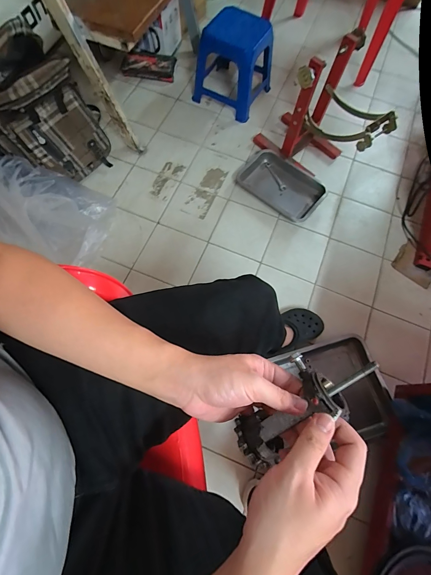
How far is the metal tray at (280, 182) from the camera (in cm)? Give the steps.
Opposite edges: (245, 162), (315, 209)
True size ~ 31.6 cm
Apparent size = sqrt((315 - 245)**2 + (209 - 162)**2) = 84 px
Focal length ~ 290 px
Distance = focal length * true size / apparent size = 290 * 31.6 / 84 = 109.1 cm
